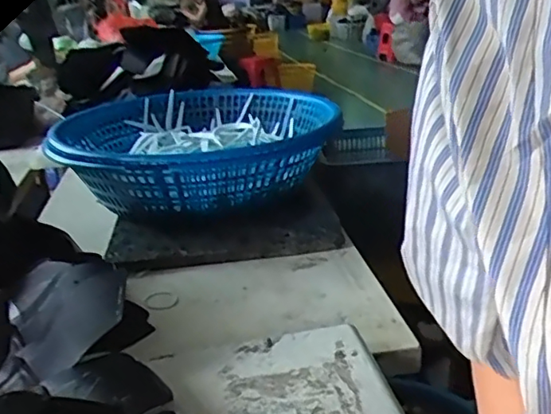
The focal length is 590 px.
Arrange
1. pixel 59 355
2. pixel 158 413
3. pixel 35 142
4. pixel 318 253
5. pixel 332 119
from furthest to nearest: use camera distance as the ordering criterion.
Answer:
pixel 35 142, pixel 332 119, pixel 318 253, pixel 59 355, pixel 158 413

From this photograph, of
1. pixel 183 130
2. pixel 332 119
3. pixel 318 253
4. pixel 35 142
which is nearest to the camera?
pixel 318 253

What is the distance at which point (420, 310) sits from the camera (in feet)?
4.790

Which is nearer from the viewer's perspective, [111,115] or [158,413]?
[158,413]

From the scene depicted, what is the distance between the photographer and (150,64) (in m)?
1.236

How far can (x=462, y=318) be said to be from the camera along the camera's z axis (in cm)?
29.1

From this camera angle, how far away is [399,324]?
2.370 ft

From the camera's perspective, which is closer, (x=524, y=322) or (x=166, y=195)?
(x=524, y=322)

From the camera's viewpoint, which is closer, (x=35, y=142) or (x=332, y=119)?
(x=332, y=119)

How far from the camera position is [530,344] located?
215 mm

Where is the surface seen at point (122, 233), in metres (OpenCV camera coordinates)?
(-0.254, 0.044, 0.977)

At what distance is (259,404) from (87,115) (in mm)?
874

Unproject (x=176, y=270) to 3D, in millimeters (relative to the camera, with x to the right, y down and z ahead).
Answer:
(-151, 96, 895)

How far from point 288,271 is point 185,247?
0.552 ft

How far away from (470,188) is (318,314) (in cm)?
55.8

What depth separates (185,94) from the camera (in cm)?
127.0

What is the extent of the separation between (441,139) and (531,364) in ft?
0.345

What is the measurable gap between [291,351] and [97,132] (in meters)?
0.773

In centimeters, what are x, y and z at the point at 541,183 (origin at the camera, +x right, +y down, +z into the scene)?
(9.9, -0.9, 22.0)

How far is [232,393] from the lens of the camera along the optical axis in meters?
0.568

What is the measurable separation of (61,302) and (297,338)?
24.8 centimetres

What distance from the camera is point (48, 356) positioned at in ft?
1.839

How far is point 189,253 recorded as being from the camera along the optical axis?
0.909 metres
